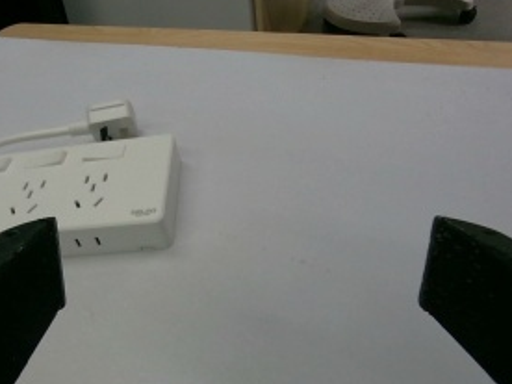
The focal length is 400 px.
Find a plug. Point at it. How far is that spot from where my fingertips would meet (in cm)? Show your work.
Where the fingertips would meet: at (237, 229), depth ≈ 11.2 cm
Plug: at (112, 115), depth ≈ 30.6 cm
Forward = object depth - fingertip depth = 30.6 - 11.2 = 19.4 cm
Right of the fingertips ≈ -7.9 cm
Down from the fingertips ≈ -7.4 cm
Distance = sqrt(forward^2 + right^2 + down^2) = sqrt(19.4^2 + (-7.9)^2 + (-7.4)^2) = 22.2 cm
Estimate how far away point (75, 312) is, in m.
0.22
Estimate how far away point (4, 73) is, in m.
0.49
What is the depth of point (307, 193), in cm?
25.9
